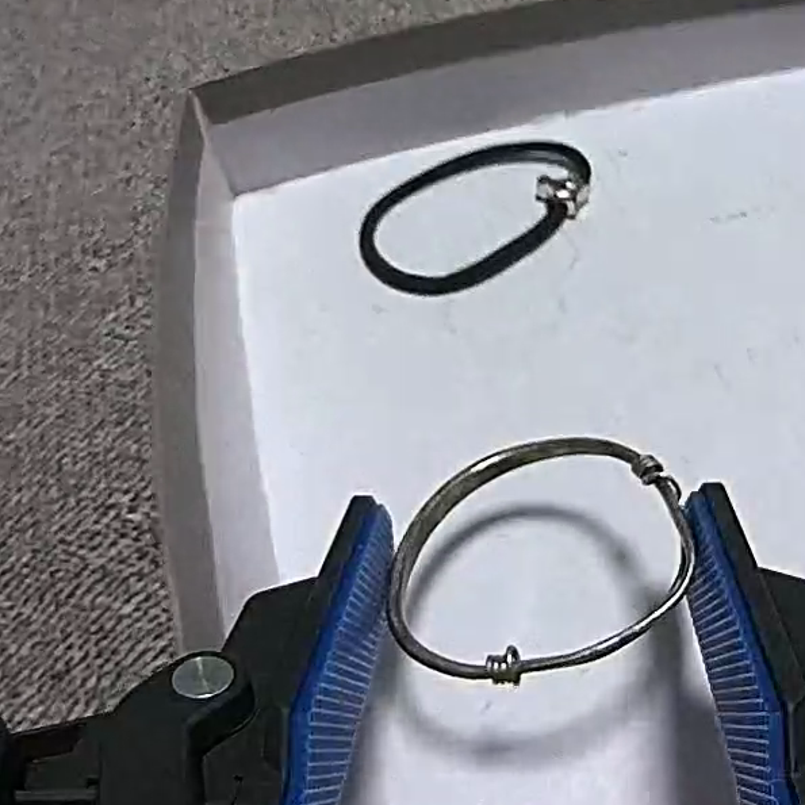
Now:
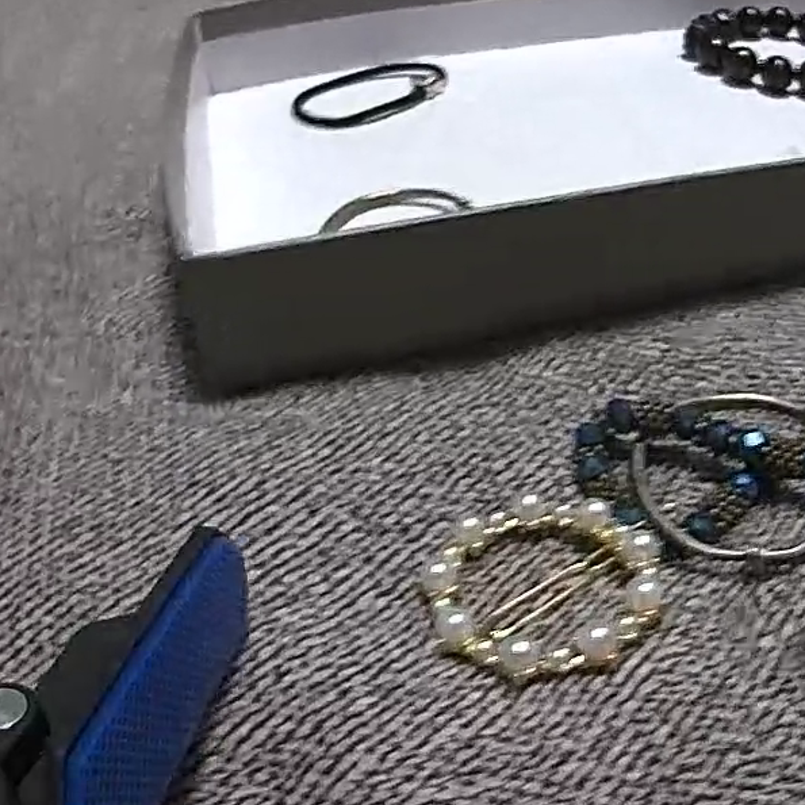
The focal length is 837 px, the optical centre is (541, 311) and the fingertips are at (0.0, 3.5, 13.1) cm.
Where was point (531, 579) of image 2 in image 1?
out of view
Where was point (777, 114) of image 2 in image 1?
out of view
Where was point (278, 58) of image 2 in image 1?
[328, 133]
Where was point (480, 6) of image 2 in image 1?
[618, 40]
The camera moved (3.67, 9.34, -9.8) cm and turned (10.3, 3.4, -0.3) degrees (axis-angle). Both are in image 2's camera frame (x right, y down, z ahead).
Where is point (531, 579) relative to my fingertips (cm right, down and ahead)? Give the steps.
Match in image 1: out of view, so can't triangulate
Depth ≈ 13.6 cm
Right of the camera ≈ -0.2 cm
Down from the camera ≈ 4.5 cm
From the fingertips = (right, down, depth) - fingertips = (-0.2, 4.5, 13.6) - (0.0, 3.5, 13.1) = (-0.2, 1.0, 0.5) cm
Is that point where the fingertips would close? maybe
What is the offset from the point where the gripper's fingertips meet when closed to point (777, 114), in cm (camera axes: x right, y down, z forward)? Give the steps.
Match in image 1: out of view, so can't triangulate
Depth ≈ 30.3 cm
Right of the camera ≈ 9.0 cm
Down from the camera ≈ -7.5 cm
From the fingertips = (right, down, depth) - fingertips = (9.0, -7.5, 30.3) - (0.0, 3.5, 13.1) = (9.0, -11.0, 17.2) cm
Is that point where the fingertips would close? no
